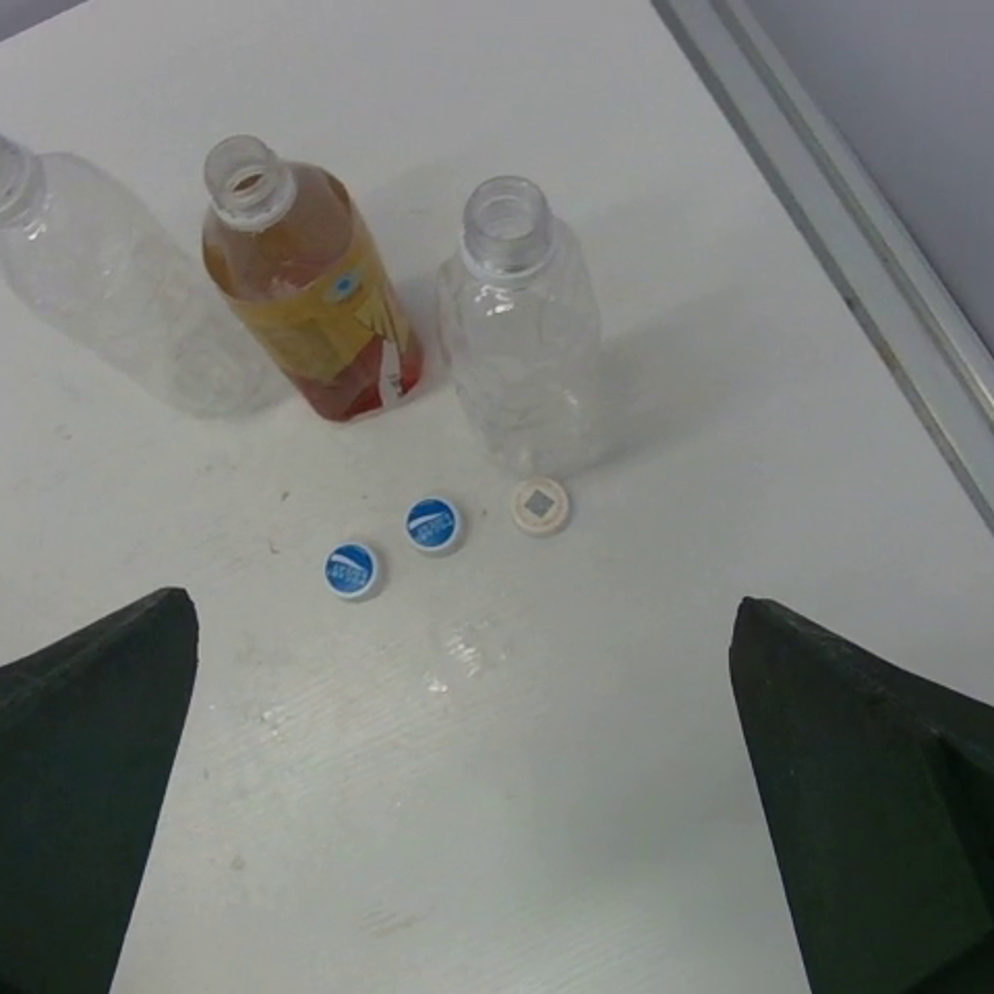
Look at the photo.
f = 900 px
(1) If this photo were rotated 180 degrees, would the small blue cap at x=353, y=568 end up to the left or right of the white cap at x=541, y=502?
Solution: Right
(2) When the small blue cap at x=353, y=568 is pulled away from the white cap at x=541, y=502, which side of the small blue cap at x=353, y=568 goes last, right or left?
Solution: Right
